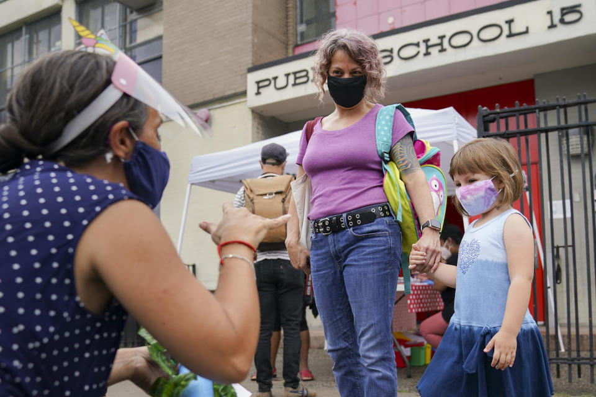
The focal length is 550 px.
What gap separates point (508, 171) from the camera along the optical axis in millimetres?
2658

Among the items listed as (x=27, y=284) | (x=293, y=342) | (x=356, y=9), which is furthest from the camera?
(x=356, y=9)

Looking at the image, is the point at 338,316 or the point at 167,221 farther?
the point at 167,221

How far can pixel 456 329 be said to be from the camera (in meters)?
2.60

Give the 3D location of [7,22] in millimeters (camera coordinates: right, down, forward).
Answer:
(-7321, -4430, 13820)

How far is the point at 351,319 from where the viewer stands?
8.91 feet

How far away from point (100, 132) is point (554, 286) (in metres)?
4.78

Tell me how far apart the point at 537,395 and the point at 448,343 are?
426mm

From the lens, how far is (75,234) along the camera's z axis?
3.59ft

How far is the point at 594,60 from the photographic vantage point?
287 inches

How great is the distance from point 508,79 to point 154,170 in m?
7.68

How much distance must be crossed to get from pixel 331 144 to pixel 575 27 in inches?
212

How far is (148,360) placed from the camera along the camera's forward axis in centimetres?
157

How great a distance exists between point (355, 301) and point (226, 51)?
25.8 feet

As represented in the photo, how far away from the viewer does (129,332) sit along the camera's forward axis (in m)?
5.52

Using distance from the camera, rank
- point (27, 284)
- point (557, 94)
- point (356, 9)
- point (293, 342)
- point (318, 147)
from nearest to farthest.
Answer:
1. point (27, 284)
2. point (318, 147)
3. point (293, 342)
4. point (557, 94)
5. point (356, 9)

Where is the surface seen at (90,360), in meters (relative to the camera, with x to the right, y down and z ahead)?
(-0.45, 0.35, 1.18)

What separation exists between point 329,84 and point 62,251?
201 cm

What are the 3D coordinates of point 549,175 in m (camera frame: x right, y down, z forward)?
(2.10, -0.19, 4.57)

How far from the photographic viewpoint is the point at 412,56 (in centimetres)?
776

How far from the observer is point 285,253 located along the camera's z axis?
4.52 m

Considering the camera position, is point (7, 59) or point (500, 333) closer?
point (500, 333)

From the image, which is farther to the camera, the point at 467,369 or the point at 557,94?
the point at 557,94
